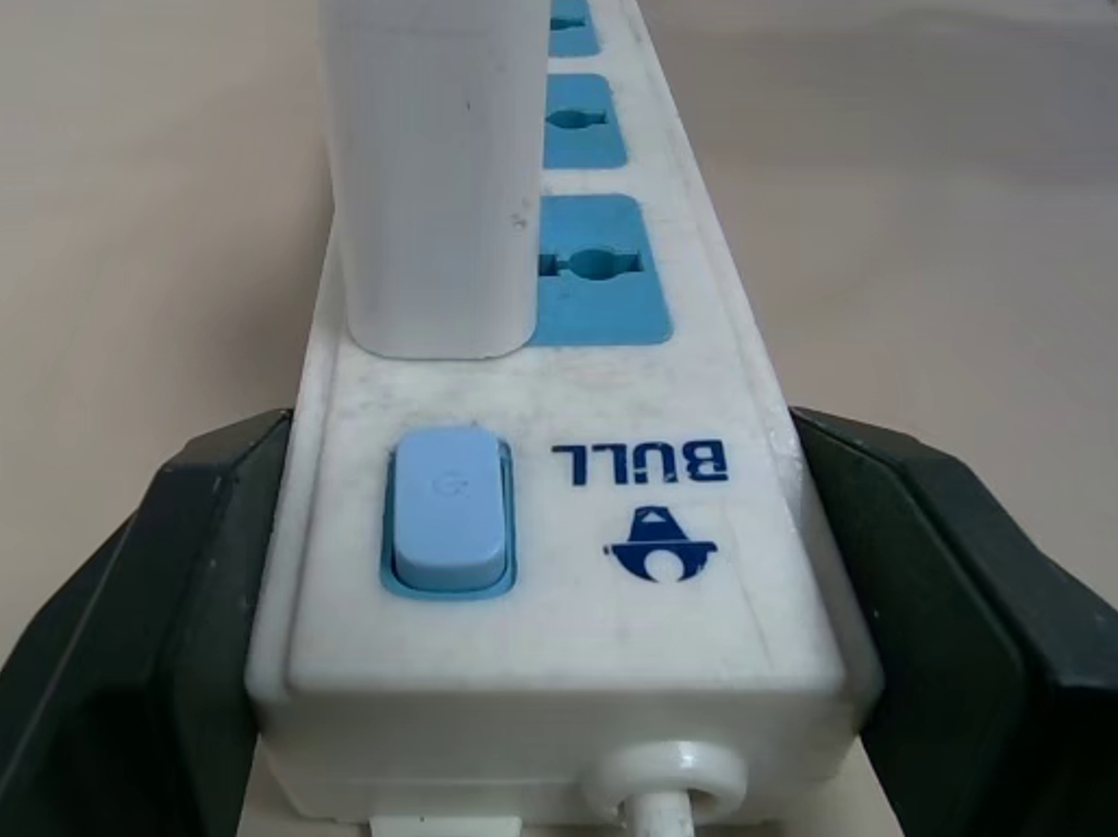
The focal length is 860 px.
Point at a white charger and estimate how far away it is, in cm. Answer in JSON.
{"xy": [429, 105], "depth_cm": 8.3}
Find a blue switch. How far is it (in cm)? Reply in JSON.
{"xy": [446, 507], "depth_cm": 8.2}
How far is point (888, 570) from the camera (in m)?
0.07
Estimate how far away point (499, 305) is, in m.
0.10
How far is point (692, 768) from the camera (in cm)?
7.7
